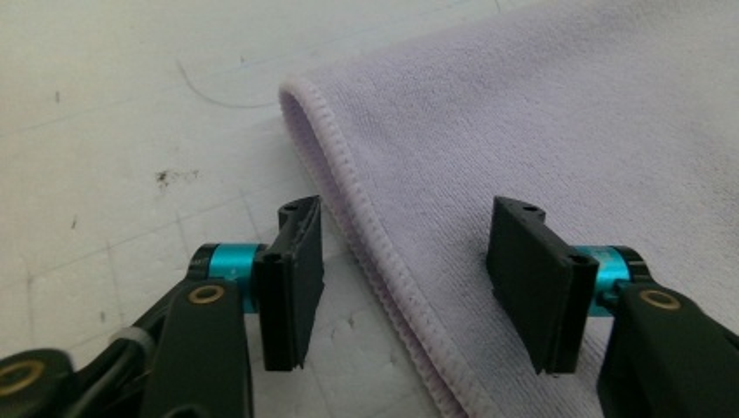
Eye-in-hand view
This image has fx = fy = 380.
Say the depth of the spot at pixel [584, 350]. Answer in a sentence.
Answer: The estimated depth of the spot at pixel [584, 350] from the camera is 8.3 cm.
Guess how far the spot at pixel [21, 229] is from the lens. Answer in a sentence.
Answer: The spot at pixel [21, 229] is at a depth of 10.8 cm.
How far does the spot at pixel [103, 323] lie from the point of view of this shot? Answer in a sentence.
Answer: Relative to the camera, the spot at pixel [103, 323] sits at a depth of 9.6 cm.
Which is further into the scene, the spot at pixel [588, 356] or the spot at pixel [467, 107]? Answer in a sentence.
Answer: Out of the spot at pixel [588, 356] and the spot at pixel [467, 107], the one further from the camera is the spot at pixel [467, 107].
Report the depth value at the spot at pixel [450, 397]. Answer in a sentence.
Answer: The distance from the camera to the spot at pixel [450, 397] is 9.0 cm.
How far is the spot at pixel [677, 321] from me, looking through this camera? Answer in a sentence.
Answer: The camera sees the spot at pixel [677, 321] at a depth of 6.1 cm.
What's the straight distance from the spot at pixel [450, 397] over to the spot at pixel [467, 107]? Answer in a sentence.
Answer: Measured point to point, the spot at pixel [450, 397] and the spot at pixel [467, 107] are 8.3 cm apart.
